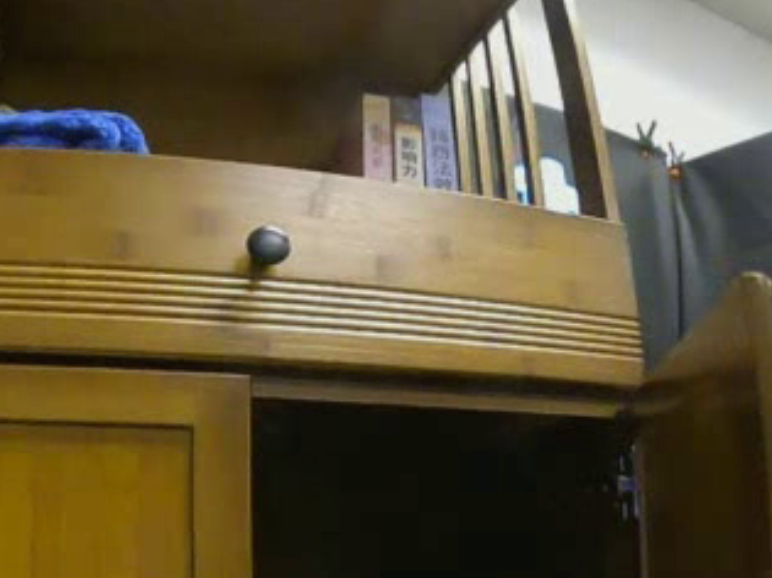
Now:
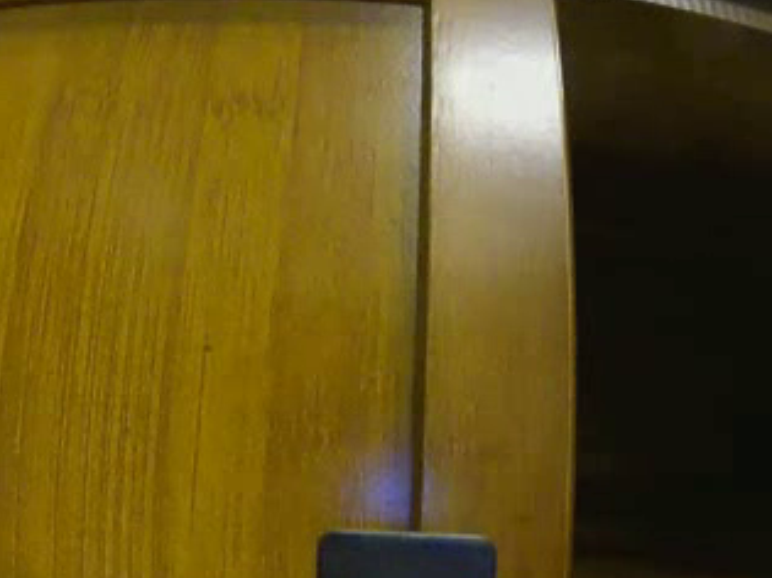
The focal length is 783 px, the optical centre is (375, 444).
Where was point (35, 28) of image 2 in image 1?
[16, 439]
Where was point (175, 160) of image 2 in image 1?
[89, 513]
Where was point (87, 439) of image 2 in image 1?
out of view
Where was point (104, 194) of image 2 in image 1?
[62, 528]
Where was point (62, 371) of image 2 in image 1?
out of view
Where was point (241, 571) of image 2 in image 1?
out of view
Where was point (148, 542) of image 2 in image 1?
out of view
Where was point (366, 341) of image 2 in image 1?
out of view
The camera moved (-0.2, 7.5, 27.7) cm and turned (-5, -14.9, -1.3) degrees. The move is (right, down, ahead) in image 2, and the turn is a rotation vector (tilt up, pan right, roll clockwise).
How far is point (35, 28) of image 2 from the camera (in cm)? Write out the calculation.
Same point in image 1: (16, 439)
Lens distortion: too large to triangulate
Depth ≈ 15.7 cm
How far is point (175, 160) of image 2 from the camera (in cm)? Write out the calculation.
Same point in image 1: (89, 513)
Lens distortion: too large to triangulate
Depth ≈ 16.0 cm
